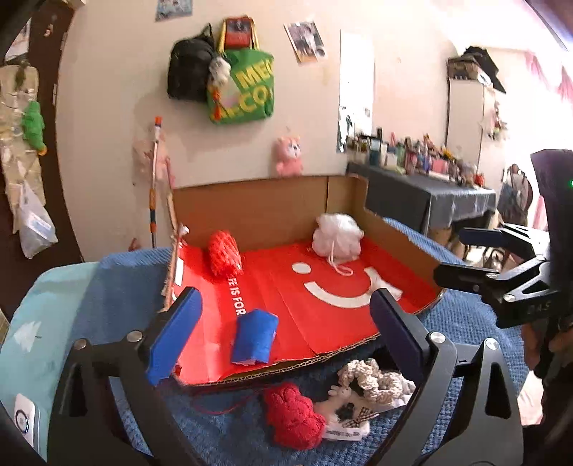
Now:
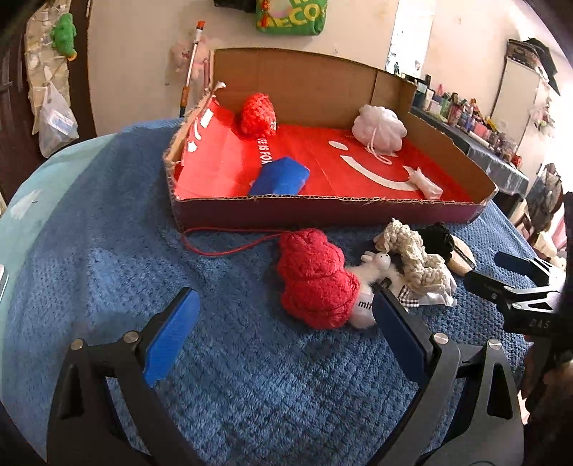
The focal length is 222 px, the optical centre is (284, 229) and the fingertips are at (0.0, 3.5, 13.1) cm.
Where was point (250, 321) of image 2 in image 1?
[257, 453]
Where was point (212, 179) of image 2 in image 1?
[200, 349]
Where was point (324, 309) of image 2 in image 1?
[302, 441]
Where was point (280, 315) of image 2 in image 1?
[275, 444]
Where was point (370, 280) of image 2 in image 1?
[336, 408]
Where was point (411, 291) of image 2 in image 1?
[369, 410]
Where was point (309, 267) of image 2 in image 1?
[287, 420]
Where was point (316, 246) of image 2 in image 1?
[290, 404]
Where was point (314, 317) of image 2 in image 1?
[297, 446]
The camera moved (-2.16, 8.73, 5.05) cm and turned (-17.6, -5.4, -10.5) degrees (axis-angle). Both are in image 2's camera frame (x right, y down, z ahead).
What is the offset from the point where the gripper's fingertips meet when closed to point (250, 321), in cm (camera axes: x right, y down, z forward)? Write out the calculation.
Same point in image 1: (257, 453)
Lens distortion: too large to triangulate
Depth by eye: about 12.2 cm
Right of the camera: about -2.0 cm
Down from the camera: about 5.4 cm
From the fingertips = (right, down, depth) - fingertips = (-2.0, 5.4, 12.2) - (0.0, 3.5, 13.1) = (-2.0, 1.9, -0.9) cm
Between the fingers? maybe
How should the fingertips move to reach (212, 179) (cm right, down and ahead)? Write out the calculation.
Same point in image 1: (200, 349)
Lens distortion: too large to triangulate
Depth by eye: about 18.3 cm
Right of the camera: about -6.3 cm
Down from the camera: about -4.3 cm
From the fingertips = (right, down, depth) - fingertips = (-6.3, -4.3, 18.3) - (0.0, 3.5, 13.1) = (-6.3, -7.8, 5.2) cm
Between the fingers? no
